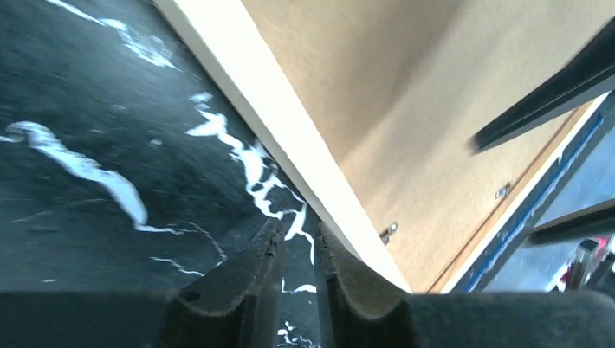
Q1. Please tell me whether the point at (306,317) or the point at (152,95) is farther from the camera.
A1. the point at (306,317)

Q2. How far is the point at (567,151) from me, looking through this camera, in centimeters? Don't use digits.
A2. forty-one centimetres

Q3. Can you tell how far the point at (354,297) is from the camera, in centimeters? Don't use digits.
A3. seven centimetres

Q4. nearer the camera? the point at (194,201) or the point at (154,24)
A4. the point at (154,24)

